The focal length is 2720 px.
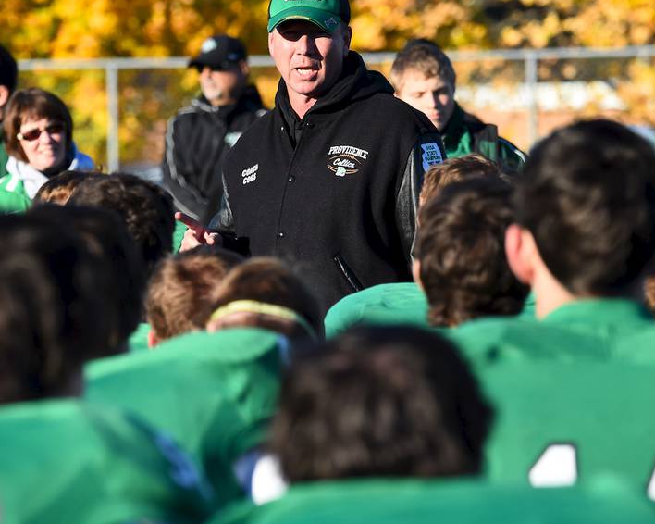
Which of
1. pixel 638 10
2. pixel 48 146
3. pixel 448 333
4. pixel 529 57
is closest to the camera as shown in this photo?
pixel 448 333

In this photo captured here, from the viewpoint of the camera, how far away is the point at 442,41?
33.6 m

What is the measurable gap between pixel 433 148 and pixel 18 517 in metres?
6.49

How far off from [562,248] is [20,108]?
6.99m

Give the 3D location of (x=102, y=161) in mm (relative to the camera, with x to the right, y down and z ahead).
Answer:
(-2281, -1016, 27562)

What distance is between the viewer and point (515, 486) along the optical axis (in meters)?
3.51

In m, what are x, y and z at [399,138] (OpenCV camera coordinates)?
(0.26, -0.45, 9.92)

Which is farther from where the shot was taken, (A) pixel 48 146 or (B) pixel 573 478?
(A) pixel 48 146

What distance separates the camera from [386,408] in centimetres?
356

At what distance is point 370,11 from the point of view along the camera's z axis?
32.9m

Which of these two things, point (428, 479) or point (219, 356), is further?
point (219, 356)

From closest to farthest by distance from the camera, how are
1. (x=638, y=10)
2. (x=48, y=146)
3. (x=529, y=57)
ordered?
(x=48, y=146) → (x=529, y=57) → (x=638, y=10)

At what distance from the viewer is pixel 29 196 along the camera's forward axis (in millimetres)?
11515

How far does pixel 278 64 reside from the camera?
10419 mm

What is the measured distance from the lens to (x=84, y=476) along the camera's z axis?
12.1 feet

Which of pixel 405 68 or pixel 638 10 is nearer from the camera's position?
pixel 405 68

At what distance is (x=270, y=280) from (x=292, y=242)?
4.35 metres

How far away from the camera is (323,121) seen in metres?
10.2

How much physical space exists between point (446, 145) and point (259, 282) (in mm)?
8092

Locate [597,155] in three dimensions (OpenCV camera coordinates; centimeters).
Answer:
(51, -20, 520)

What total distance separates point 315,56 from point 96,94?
17784mm

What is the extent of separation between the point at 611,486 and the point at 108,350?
86.4 inches

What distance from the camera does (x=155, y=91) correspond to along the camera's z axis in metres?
26.9
